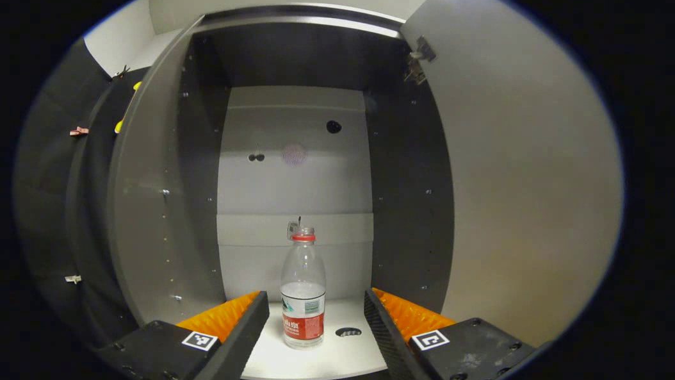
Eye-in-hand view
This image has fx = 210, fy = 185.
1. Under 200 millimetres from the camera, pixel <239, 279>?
no
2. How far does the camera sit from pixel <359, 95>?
around 531 millimetres
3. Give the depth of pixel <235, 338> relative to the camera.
around 66 millimetres
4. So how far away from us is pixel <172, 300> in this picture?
around 161 millimetres
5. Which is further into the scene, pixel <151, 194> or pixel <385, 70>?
pixel <385, 70>
